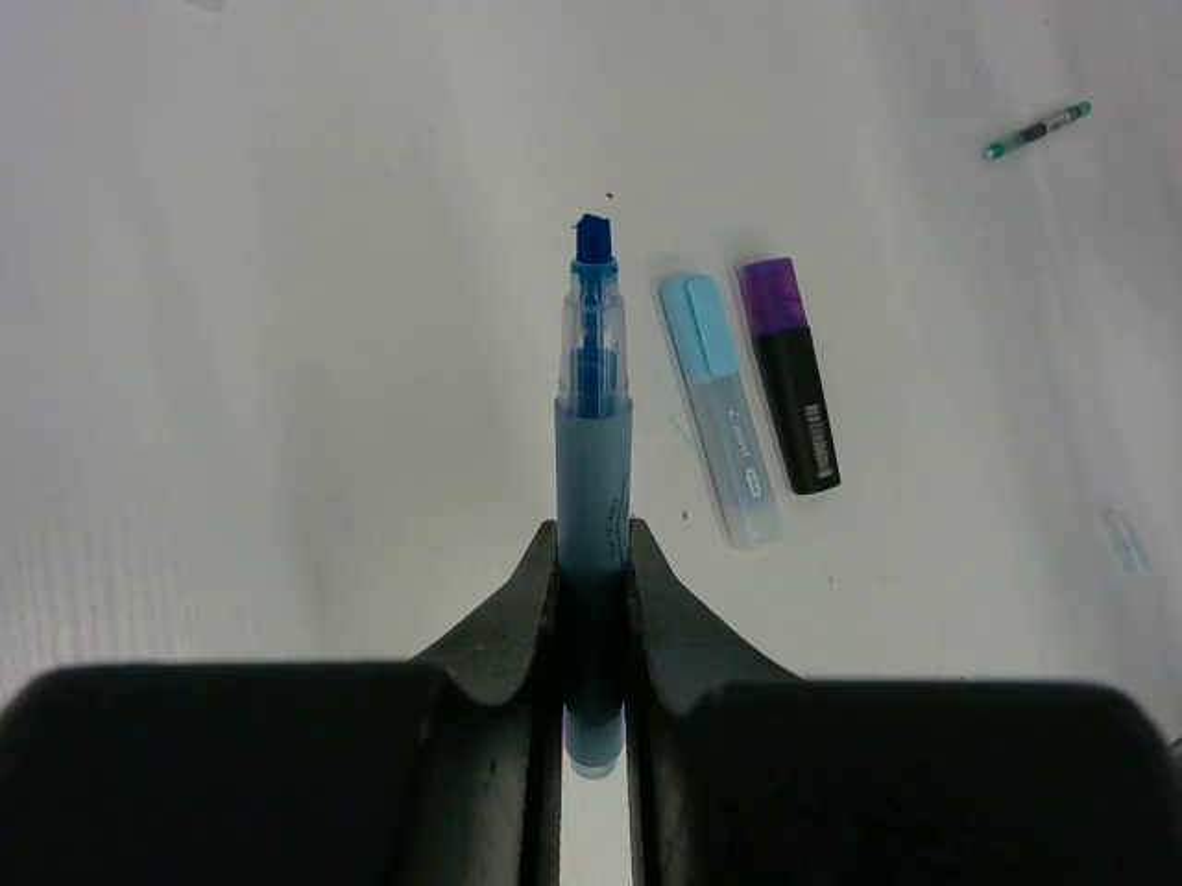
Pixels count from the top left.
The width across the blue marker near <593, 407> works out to 11 millimetres.
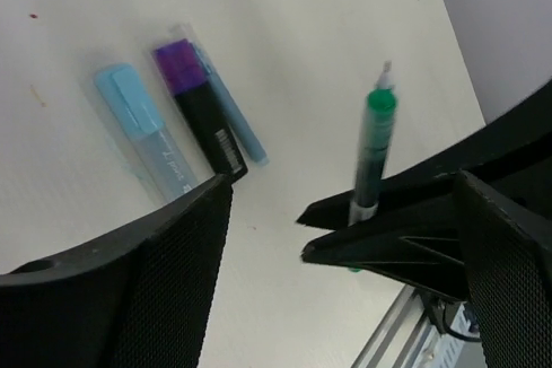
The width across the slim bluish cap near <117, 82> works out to 22 millimetres.
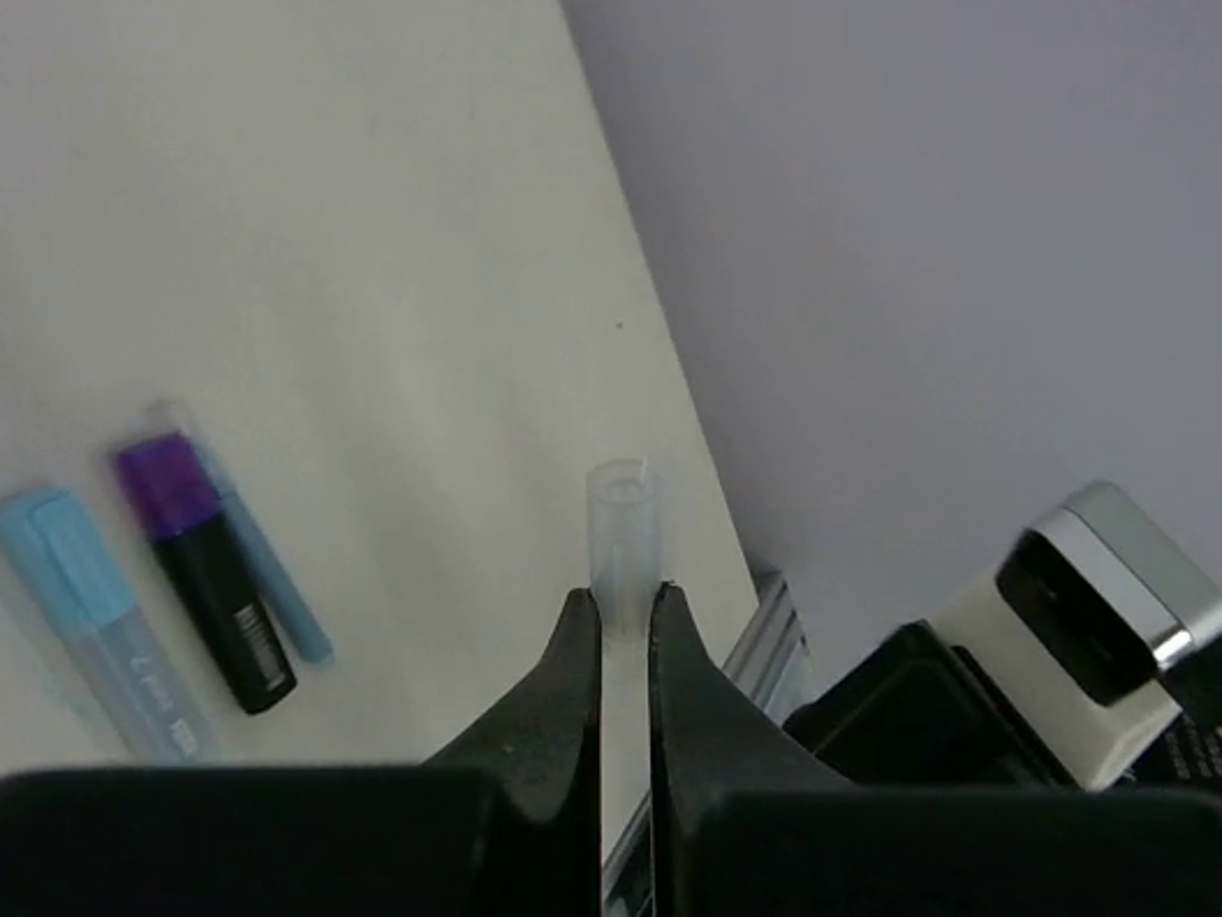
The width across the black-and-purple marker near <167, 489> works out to 25 millimetres.
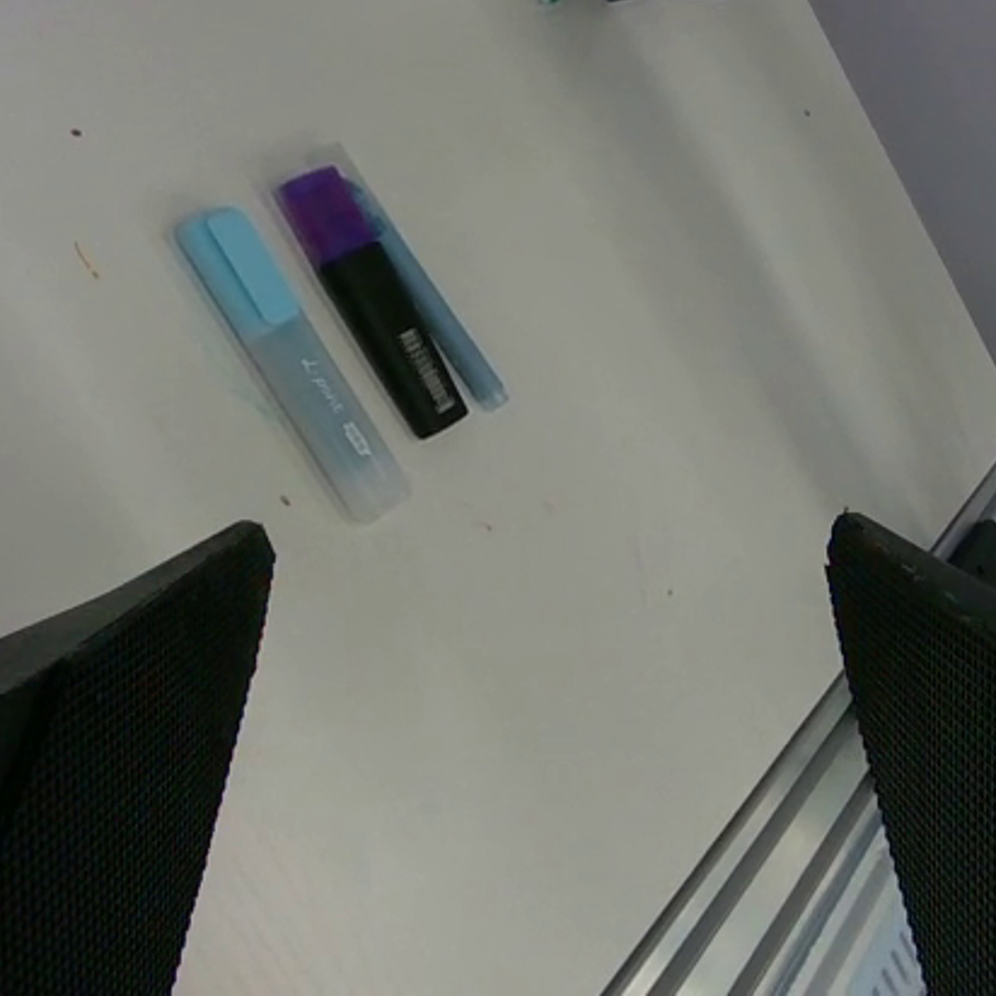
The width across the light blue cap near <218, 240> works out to 23 millimetres.
